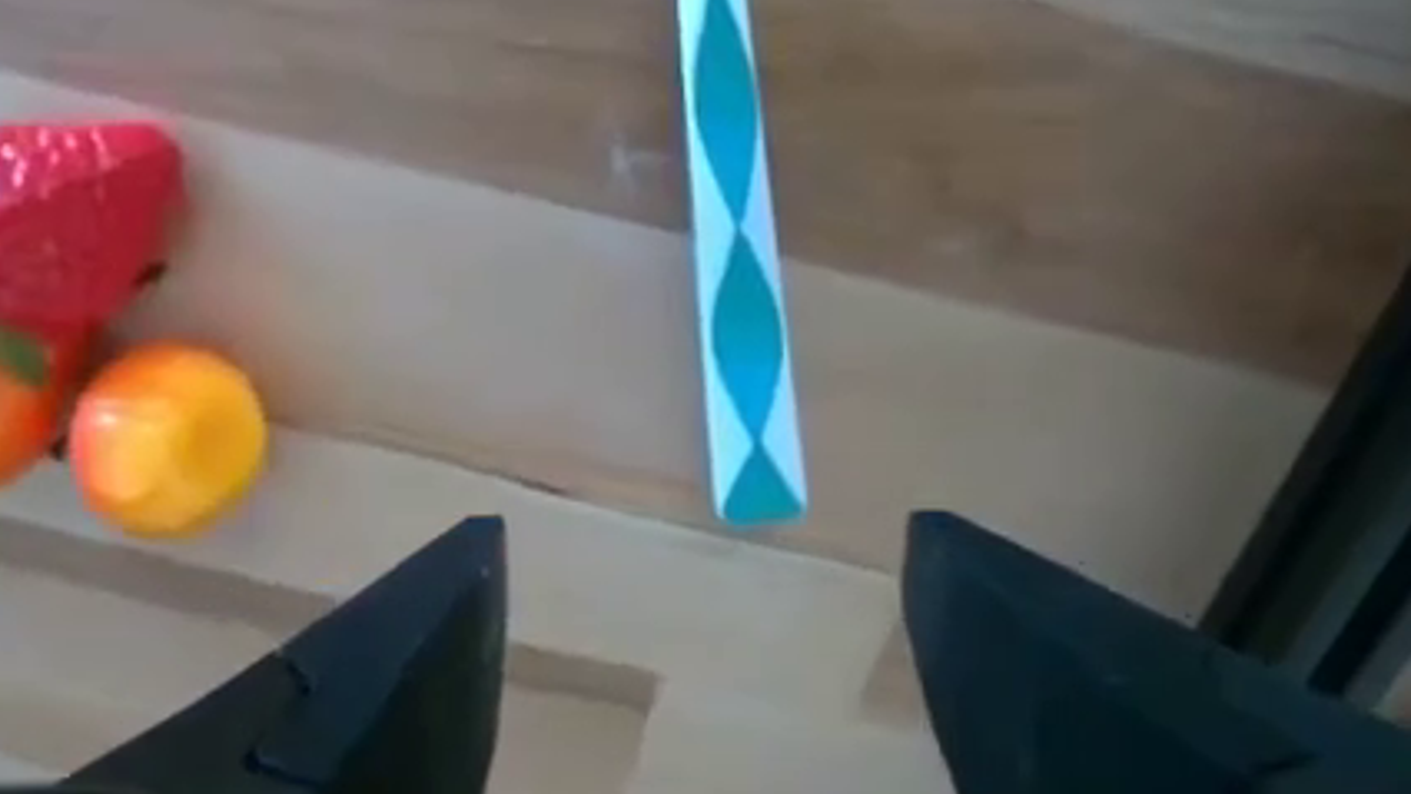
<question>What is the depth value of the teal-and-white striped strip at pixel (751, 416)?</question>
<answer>16 cm</answer>
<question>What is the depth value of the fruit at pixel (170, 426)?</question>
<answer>16 cm</answer>
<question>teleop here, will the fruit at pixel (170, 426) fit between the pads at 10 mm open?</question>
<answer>No</answer>
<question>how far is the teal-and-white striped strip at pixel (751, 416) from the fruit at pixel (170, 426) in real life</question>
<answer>9 cm</answer>
